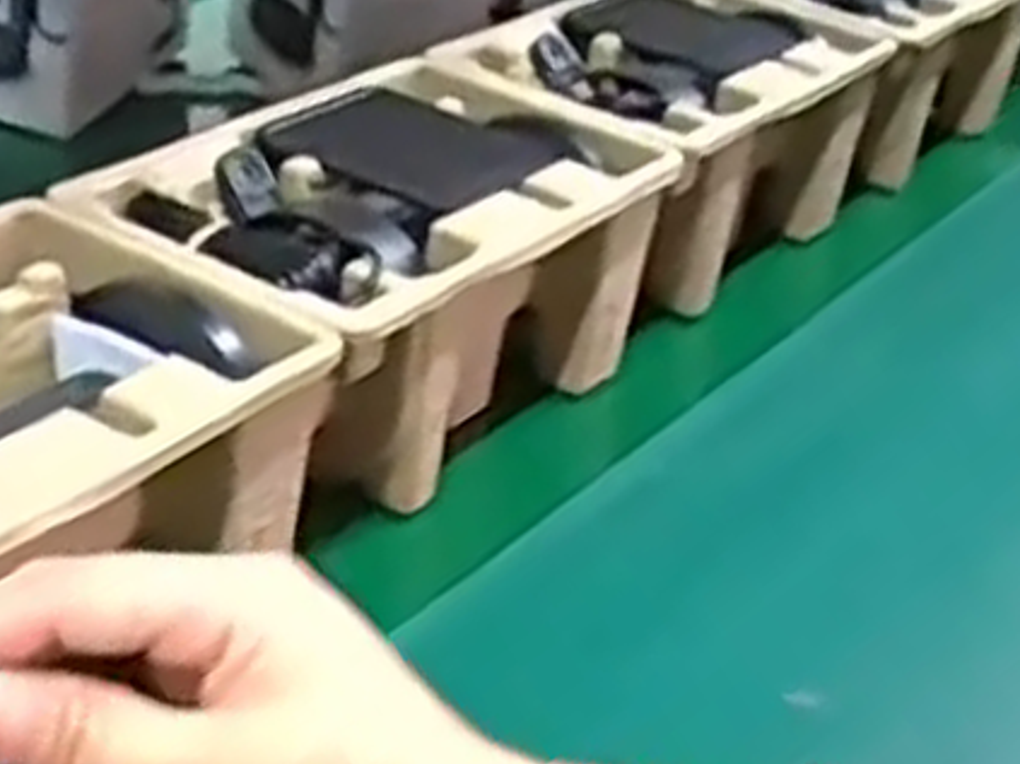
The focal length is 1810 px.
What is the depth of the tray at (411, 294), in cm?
74.5
